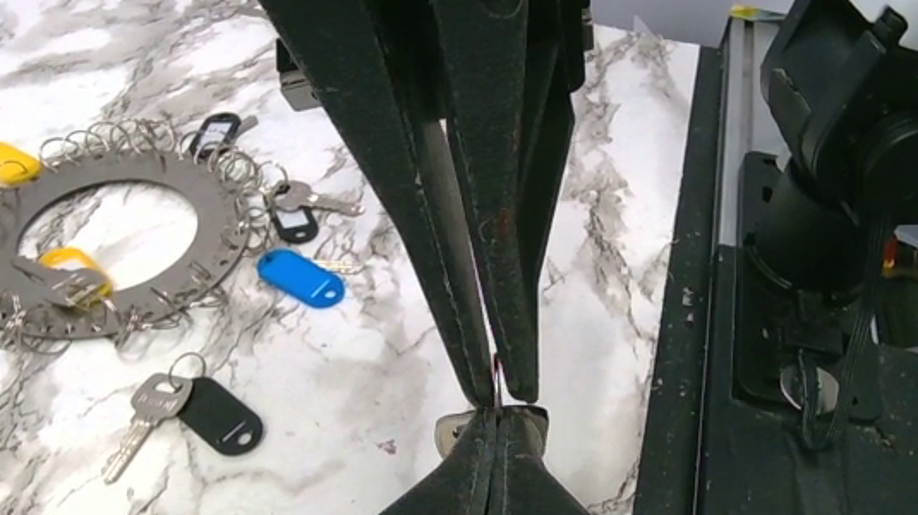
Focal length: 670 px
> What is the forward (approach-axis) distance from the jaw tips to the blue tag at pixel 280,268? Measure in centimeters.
16.9
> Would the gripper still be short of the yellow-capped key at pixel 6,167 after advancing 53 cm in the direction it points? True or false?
false
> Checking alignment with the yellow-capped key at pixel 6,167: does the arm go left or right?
left
